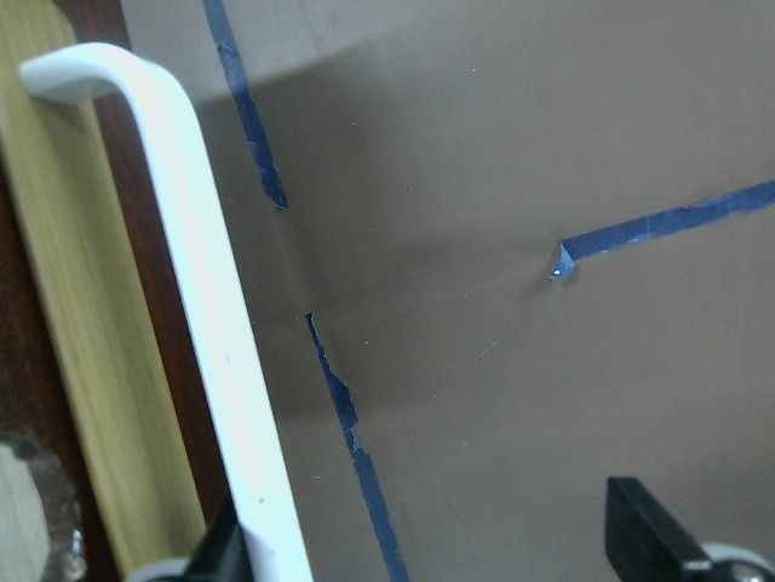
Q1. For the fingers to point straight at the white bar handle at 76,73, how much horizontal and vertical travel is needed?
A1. Go 8.5 cm to the left and 11.1 cm up.

